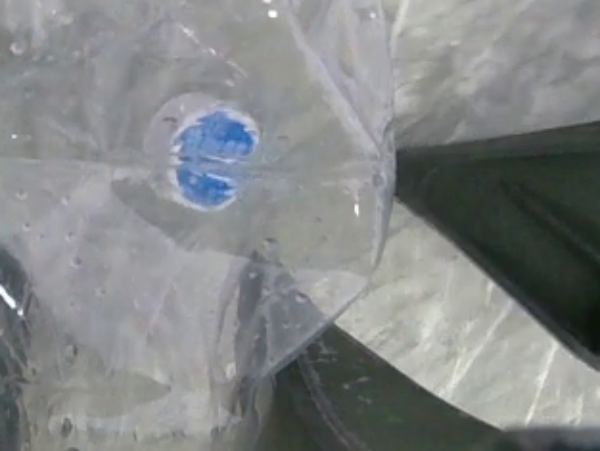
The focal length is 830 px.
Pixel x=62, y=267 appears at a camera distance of 0.080 metres.
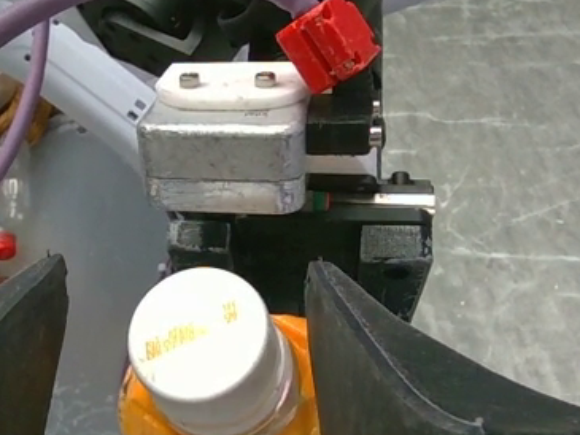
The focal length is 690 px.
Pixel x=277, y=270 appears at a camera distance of 0.252 metres.
